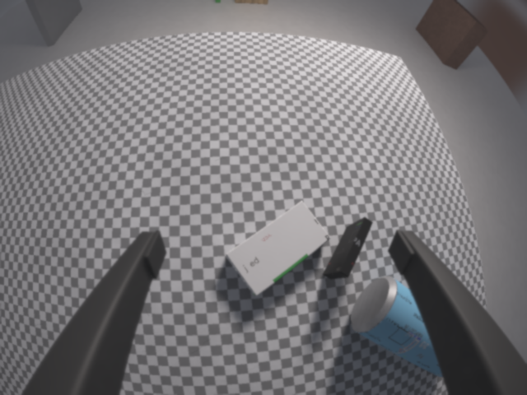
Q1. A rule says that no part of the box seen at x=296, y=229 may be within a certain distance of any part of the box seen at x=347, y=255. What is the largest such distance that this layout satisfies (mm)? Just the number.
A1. 13

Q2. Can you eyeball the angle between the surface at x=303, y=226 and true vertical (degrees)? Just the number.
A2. 90

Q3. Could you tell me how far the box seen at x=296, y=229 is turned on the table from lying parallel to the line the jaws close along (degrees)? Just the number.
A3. 37

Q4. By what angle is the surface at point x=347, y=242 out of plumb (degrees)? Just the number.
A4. 0

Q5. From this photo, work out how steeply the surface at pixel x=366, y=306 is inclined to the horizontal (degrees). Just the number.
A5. 90

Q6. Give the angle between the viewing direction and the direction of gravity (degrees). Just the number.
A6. 22

